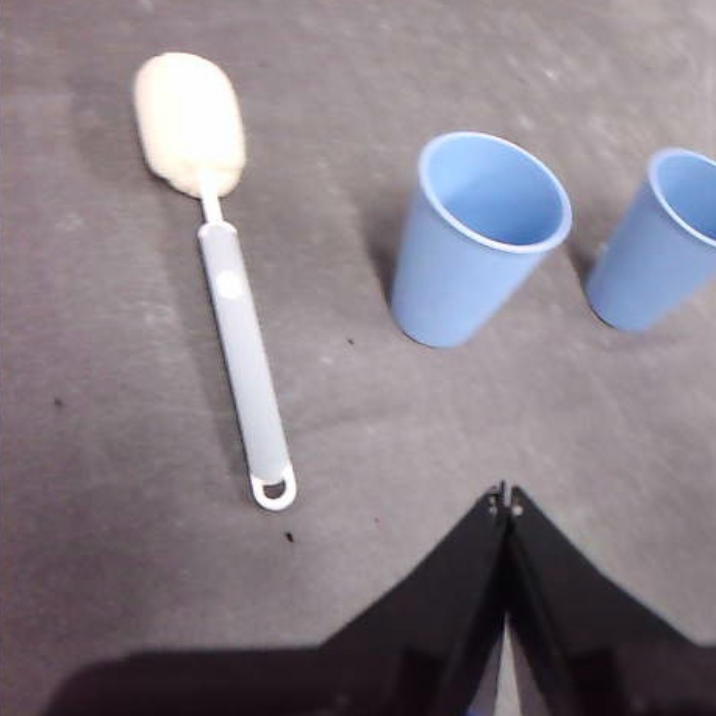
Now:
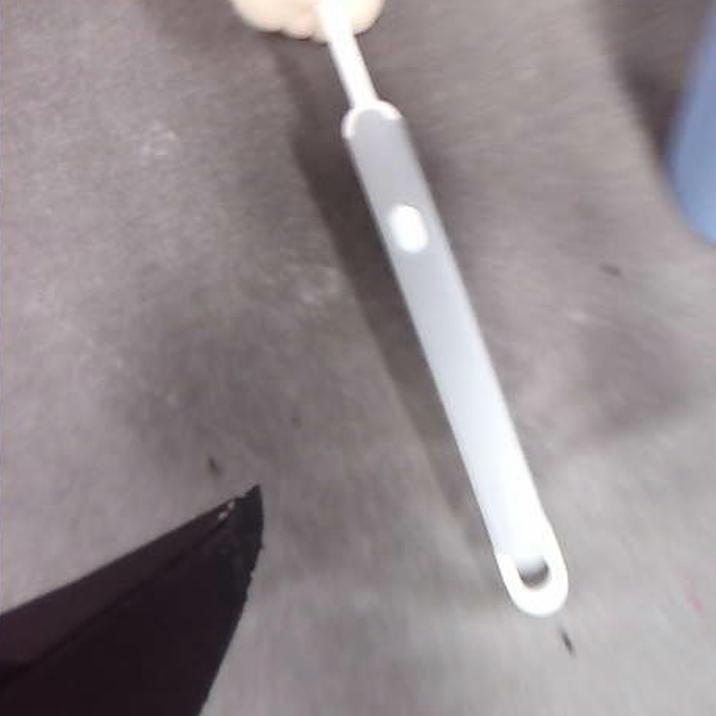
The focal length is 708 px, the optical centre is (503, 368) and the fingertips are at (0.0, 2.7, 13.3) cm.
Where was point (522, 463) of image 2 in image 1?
[279, 424]
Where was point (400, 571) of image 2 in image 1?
[180, 480]
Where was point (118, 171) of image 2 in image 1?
[38, 232]
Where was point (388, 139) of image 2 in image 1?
[226, 240]
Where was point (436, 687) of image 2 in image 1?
[192, 552]
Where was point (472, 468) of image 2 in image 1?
[244, 421]
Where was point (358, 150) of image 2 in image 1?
[206, 243]
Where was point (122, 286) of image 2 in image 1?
[21, 292]
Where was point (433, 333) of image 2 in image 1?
[233, 343]
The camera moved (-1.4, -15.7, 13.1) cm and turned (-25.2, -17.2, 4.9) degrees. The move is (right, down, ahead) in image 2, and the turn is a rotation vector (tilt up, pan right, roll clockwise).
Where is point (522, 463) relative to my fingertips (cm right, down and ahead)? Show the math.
Same point in image 1: (279, 424)
Lens distortion: small
Without the rotation = (279, 424) rotated by (25.2, 17.2, -4.9) degrees = (487, 114)
Parallax in y = 114 - 463 = -349 px
Pixels from centre = 114 - 368 = -254 px
Depth = (focal length * move down - pixels from centre * move ahead) / parallax = (708 * (-15.7) - (-254) * 13.1) / (-349) = (-11115.6 - (-3327.4)) / (-349) = -7788.2 / (-349) = 22.3 cm
Right of the camera = (x - centre x) * depth / focal length = (522 - 503) * 22.3 / 708 = 0.6 cm
Down from the camera = (y - centre y) * depth / focal length = (463 - 368) * 22.3 / 708 = 3.0 cm
From the fingertips = (right, down, depth) - fingertips = (0.6, 3.0, 22.3) - (0.0, 2.7, 13.3) = (0.6, 0.3, 9.0) cm
If I closed now, would that point be between the fingertips? no
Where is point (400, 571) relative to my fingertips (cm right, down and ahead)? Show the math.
Same point in image 1: (180, 480)
Lens distortion: small
Without the rotation = (180, 480) rotated by (25.2, 17.2, -4.9) degrees = (407, 181)
Parallax in y = 181 - 571 = -390 px
Pixels from centre = 181 - 368 = -187 px
Depth = (focal length * move down - pixels from centre * move ahead) / parallax = (708 * (-15.7) - (-187) * 13.1) / (-390) = (-11115.6 - (-2449.7)) / (-390) = -8665.9 / (-390) = 22.2 cm
Right of the camera = (x - centre x) * depth / focal length = (400 - 503) * 22.2 / 708 = -3.2 cm
Down from the camera = (y - centre y) * depth / focal length = (571 - 368) * 22.2 / 708 = 6.4 cm
From the fingertips = (right, down, depth) - fingertips = (-3.2, 6.4, 22.2) - (0.0, 2.7, 13.3) = (-3.2, 3.7, 8.9) cm
If I closed now, would that point be between the fingertips? no
